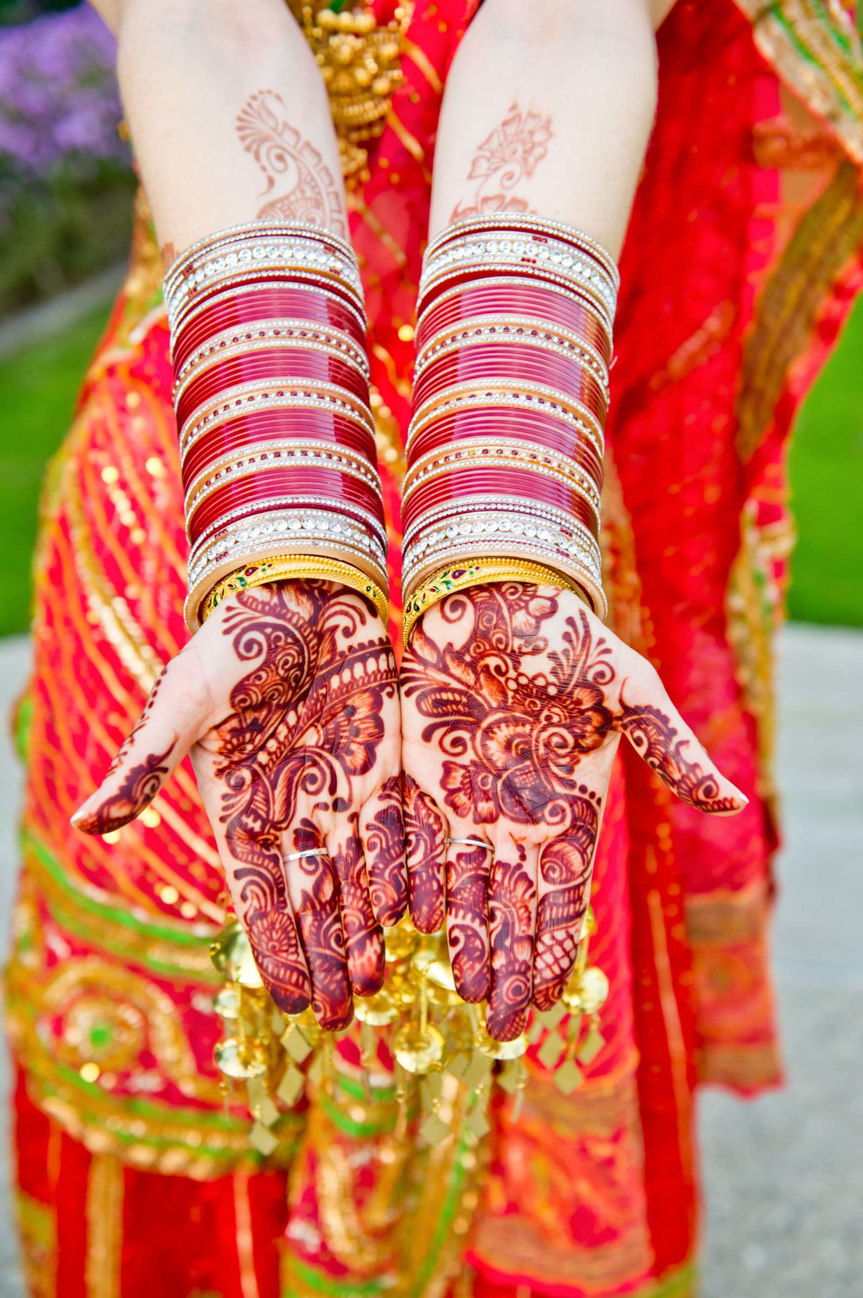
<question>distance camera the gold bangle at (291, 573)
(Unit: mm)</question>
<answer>It's about 632 mm away.</answer>
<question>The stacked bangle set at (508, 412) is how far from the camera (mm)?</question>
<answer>The depth is 652 mm.</answer>
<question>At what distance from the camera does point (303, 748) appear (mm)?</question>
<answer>Roughly 641 mm.</answer>
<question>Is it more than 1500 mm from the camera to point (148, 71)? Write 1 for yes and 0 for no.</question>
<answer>0</answer>
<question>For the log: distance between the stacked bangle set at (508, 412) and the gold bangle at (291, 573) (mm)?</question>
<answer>Close to 99 mm.</answer>
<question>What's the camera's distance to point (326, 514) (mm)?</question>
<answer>The camera is 643 mm from point (326, 514).</answer>
